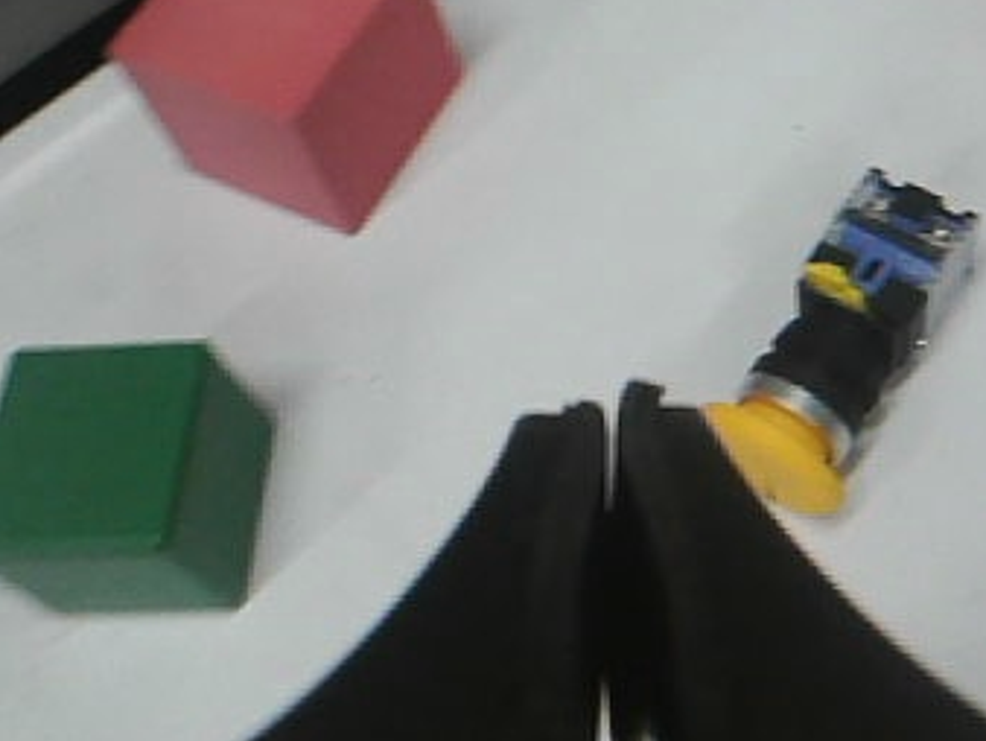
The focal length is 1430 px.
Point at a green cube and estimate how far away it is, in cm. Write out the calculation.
Position in the image: (121, 479)
Edge pixels: (95, 607), (140, 345)
Apparent size = √((140 - 95)² + (607 - 345)²) = 266 px
True size ≈ 6.4 cm
Depth = focal length · true size / apparent size = 1430 · 6.4 / 266 = 34.4 cm
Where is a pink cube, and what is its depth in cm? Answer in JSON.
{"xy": [290, 51], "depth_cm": 36.4}
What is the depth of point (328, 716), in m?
0.07
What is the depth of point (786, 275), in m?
0.38
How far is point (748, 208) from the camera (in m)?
0.39
